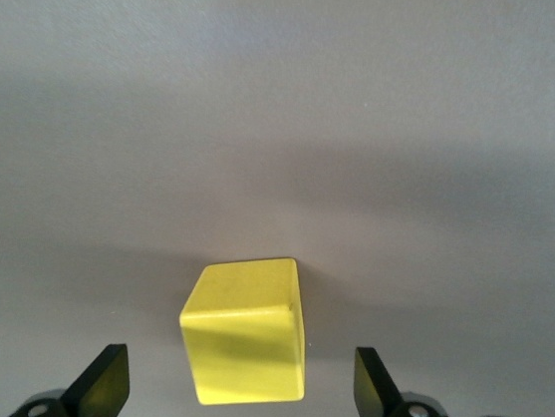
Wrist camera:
closer one? the surface at (498, 367) / the surface at (512, 137)
the surface at (512, 137)
For the log: distance between the surface at (512, 137) and the surface at (498, 367)? I need it in cm.
12.7 cm
Does the surface at (113, 128) or the surface at (368, 354) sit farther from the camera?
the surface at (113, 128)
depth from camera for the surface at (451, 201)
I need it in cm.
18.7 cm
How far back from the lens is the surface at (512, 153)? I need it in cm.
17.9 cm
Tell me the distance from the viewpoint to the surface at (7, 177). I need it in cm.
19.7 cm
